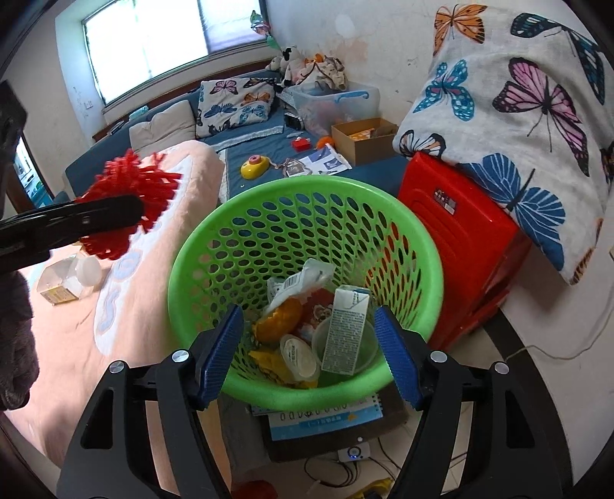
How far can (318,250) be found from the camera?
37.8 cm

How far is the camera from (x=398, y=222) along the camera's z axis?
0.25m

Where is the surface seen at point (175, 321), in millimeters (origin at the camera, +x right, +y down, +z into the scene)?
(-120, 67, 181)

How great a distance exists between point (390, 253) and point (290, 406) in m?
0.21

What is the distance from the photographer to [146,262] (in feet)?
0.77

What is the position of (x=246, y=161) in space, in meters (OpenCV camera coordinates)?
(-0.268, -0.365, 0.934)

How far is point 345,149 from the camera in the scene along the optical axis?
0.87 m

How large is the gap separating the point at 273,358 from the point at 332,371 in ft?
0.25

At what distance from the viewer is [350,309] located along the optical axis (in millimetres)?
266

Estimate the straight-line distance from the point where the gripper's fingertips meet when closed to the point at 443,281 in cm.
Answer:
12.4

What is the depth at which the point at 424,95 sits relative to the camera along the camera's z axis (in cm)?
47.3

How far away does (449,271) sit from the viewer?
1.328ft

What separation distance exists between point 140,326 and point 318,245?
0.901ft

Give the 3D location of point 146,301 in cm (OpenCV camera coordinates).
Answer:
(-16.8, 5.6, 19.6)

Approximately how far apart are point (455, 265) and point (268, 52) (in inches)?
103.06

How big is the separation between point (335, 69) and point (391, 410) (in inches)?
56.88

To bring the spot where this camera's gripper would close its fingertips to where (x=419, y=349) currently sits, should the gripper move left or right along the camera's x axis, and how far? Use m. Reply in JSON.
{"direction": "right", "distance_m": 0.041}

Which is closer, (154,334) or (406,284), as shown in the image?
(154,334)

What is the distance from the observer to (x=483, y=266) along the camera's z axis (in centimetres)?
32.5

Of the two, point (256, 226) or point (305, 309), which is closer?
point (256, 226)

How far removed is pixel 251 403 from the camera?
135 millimetres

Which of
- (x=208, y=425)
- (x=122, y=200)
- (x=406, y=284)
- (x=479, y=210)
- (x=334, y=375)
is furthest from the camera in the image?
(x=479, y=210)

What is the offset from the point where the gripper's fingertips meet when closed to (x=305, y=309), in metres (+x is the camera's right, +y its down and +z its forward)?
(-0.007, 0.062, 0.238)

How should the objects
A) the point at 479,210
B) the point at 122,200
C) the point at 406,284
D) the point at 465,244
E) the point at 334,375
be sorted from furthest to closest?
the point at 465,244 → the point at 479,210 → the point at 334,375 → the point at 406,284 → the point at 122,200

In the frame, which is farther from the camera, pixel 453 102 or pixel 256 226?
pixel 453 102

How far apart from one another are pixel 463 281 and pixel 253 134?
132.5 cm

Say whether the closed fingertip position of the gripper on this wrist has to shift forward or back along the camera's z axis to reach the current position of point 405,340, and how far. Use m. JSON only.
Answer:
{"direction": "back", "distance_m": 0.045}
